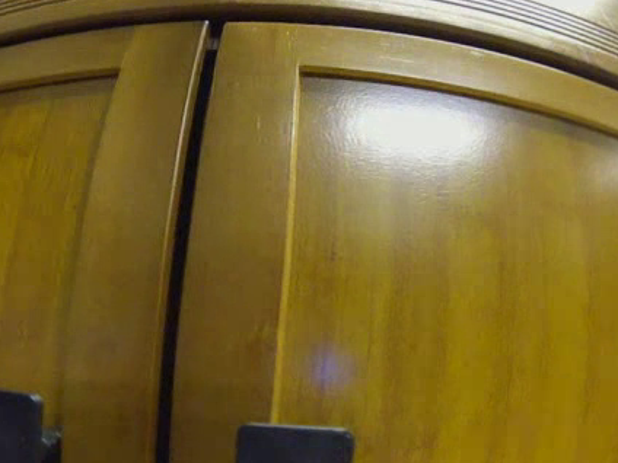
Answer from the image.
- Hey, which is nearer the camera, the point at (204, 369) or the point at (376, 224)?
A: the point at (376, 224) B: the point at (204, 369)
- B
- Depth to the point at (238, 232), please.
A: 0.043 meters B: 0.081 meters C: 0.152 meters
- C
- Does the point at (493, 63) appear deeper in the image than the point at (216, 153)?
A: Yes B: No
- A
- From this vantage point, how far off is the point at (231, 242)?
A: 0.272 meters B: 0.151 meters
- B
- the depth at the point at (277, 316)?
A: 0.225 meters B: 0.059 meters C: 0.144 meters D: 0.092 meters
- C
